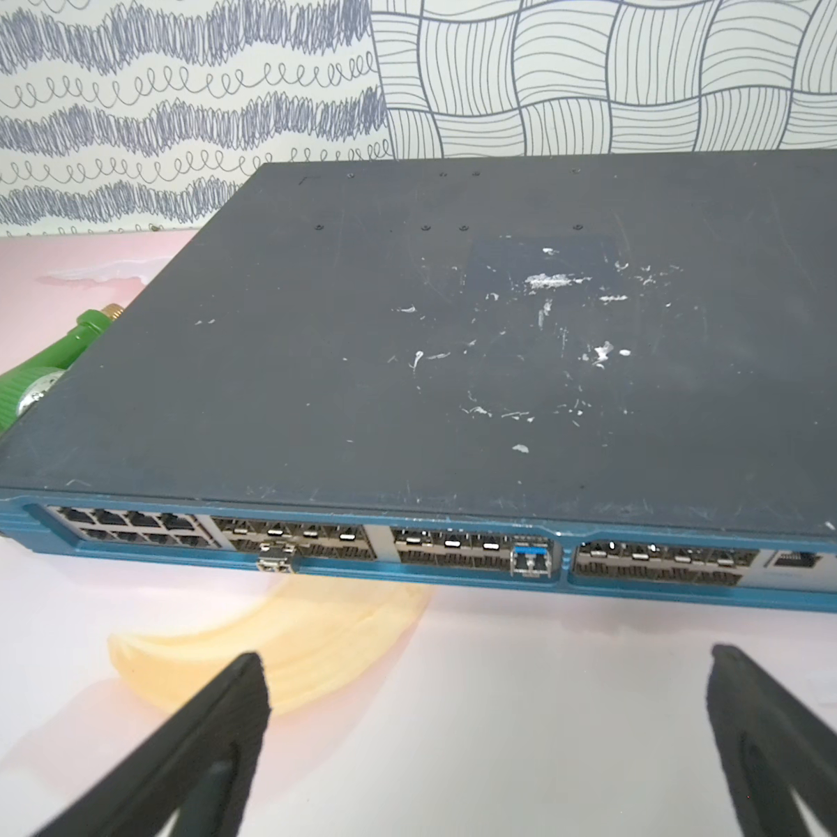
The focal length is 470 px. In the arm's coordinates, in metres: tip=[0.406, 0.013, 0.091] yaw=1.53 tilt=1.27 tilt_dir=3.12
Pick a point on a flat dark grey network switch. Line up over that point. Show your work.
Flat dark grey network switch: pixel (543, 347)
Going straight down, the gripper lands at: (497, 768)
Offset right in the image ≈ 0.024 m
Offset up in the image ≈ 0.139 m
Image right, in the arm's axes = (cos(yaw), sin(yaw)) = (cos(1.53), sin(1.53)) = (0.041, 0.999)
Image up, in the arm's axes = (-sin(yaw), cos(yaw)) = (-0.999, 0.041)
Move = offset right × image right + offset up × image up = 0.024 × (0.041, 0.999) + 0.139 × (-0.999, 0.041) = (-0.138, 0.030) m
Goal = tip + move = (0.406, 0.013) + (-0.138, 0.030) = (0.268, 0.043) m
Length of the move = √((-0.138)² + 0.030²) = 0.141 m
Lined up before moving (within 0.02 m)? 0.141 ≥ 0.02, so no
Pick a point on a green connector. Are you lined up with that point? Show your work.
Green connector: pixel (17, 393)
Going straight down, the gripper lands at: (497, 768)
Offset right in the image ≈ -0.237 m
Offset up in the image ≈ 0.137 m
Image right, in the arm's axes = (cos(yaw), sin(yaw)) = (cos(1.53), sin(1.53)) = (0.041, 0.999)
Image up, in the arm's axes = (-sin(yaw), cos(yaw)) = (-0.999, 0.041)
Move = offset right × image right + offset up × image up = -0.237 × (0.041, 0.999) + 0.137 × (-0.999, 0.041) = (-0.147, -0.231) m
Goal = tip + move = (0.406, 0.013) + (-0.147, -0.231) = (0.259, -0.218) m
Length of the move = √((-0.147)² + (-0.231)²) = 0.274 m
Lined up (within 0.02 m)? 0.274 ≥ 0.02, so no
